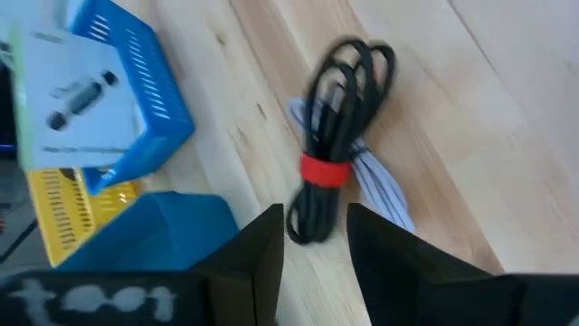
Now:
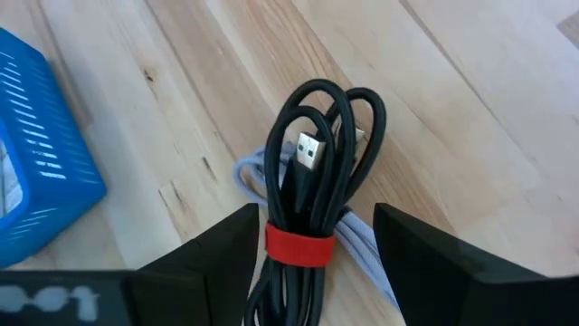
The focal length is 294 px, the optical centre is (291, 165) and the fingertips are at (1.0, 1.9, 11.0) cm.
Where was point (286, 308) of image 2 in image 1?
[310, 218]
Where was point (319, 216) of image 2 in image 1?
[339, 148]
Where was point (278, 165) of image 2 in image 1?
[312, 108]
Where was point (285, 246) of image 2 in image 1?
[313, 170]
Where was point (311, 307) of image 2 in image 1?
[327, 220]
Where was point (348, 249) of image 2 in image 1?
[360, 182]
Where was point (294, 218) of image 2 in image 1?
[320, 149]
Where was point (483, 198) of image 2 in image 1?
[471, 139]
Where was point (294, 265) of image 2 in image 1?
[318, 186]
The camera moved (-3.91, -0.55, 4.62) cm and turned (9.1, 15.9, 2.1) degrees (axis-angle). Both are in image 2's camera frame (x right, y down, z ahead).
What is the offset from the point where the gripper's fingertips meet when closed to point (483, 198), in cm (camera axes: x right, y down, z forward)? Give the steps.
Match in image 1: (471, 139)
Lens distortion: small
Without the rotation = (471, 139) rotated by (-9.1, -15.9, -2.1) degrees = (372, 182)
Shift in x = 372 - 483 = -111 px
Pixels from centre = 372 - 291 = 81 px
Depth = (focal length * move right - pixels from centre * move ahead) / shift = (294 * (-3.91) - 81 * 4.62) / (-111) = (-1149.54 - 374.22) / (-111) = -1523.76 / (-111) = 13.7 cm
Right of the camera ≈ 9.1 cm
Down from the camera ≈ 1.5 cm
From the fingertips = (right, down, depth) - fingertips = (9.1, 1.5, 13.7) - (1.0, 1.9, 11.0) = (8.1, -0.4, 2.7) cm
Between the fingers? no
